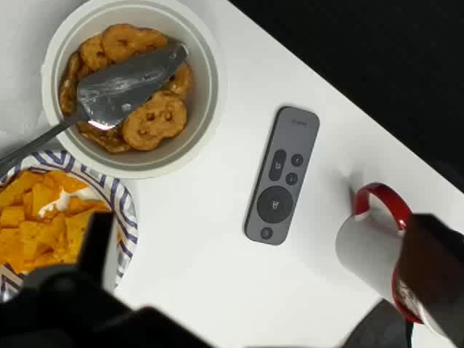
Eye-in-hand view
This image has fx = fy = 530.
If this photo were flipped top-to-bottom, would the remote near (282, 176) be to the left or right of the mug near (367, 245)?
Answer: Left
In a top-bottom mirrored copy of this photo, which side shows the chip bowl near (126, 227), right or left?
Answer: Left
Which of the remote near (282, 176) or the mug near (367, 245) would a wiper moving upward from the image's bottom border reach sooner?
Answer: The mug
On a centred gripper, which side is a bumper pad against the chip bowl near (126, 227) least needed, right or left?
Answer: Right
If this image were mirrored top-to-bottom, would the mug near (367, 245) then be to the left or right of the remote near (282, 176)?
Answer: Right
